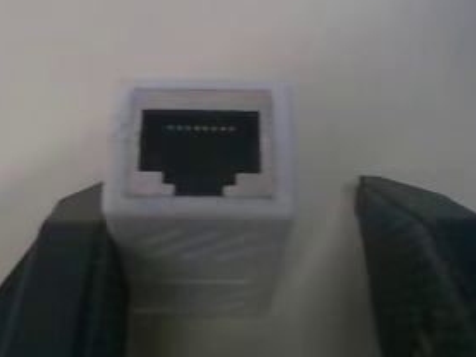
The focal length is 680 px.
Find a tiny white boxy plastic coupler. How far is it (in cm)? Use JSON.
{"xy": [205, 199], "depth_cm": 7.5}
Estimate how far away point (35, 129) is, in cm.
11.4
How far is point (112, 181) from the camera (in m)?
0.077
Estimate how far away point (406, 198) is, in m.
0.092
